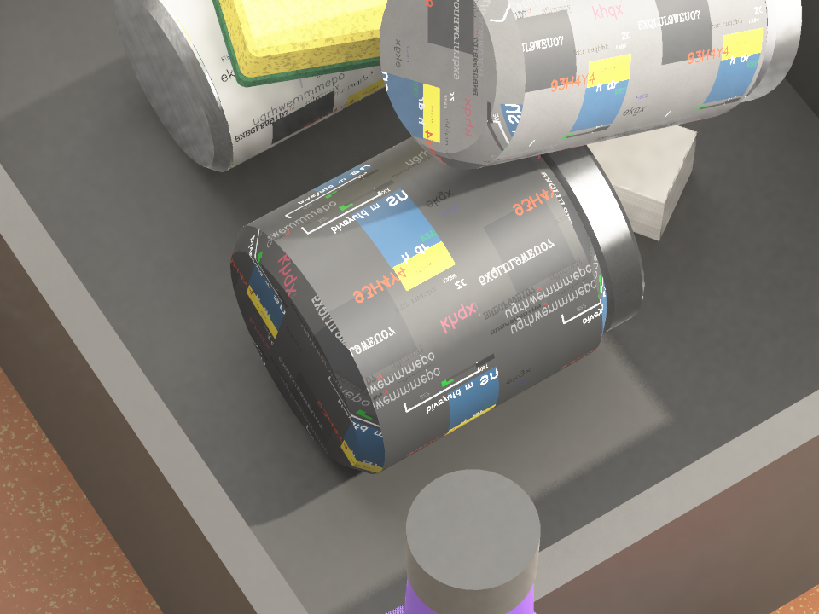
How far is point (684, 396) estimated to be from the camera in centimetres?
108.8

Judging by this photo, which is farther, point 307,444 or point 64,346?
point 307,444

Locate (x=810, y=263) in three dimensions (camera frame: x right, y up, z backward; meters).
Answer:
(0.136, 0.015, -1.114)

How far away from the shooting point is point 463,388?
1024mm

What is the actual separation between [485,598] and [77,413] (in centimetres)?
31.1

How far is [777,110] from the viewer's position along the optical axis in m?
1.145

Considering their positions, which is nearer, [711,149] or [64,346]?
[64,346]

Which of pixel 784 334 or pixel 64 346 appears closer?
pixel 64 346

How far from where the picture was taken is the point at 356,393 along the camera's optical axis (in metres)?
1.008

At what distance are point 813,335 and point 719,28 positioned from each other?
0.137 metres

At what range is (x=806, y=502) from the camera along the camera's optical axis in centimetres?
98.8

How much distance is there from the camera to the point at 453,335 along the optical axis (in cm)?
101.4

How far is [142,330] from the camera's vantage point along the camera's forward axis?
109.9 centimetres

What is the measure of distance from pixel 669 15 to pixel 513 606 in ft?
1.005

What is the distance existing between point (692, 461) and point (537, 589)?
0.542ft

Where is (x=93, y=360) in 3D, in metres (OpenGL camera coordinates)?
(-0.092, -0.016, -0.959)

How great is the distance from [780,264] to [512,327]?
0.434 ft

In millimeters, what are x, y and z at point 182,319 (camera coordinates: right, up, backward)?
(-76, -4, -1101)

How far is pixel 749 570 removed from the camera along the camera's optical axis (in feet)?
3.302

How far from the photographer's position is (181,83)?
3.569 ft

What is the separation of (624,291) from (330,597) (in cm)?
13.6
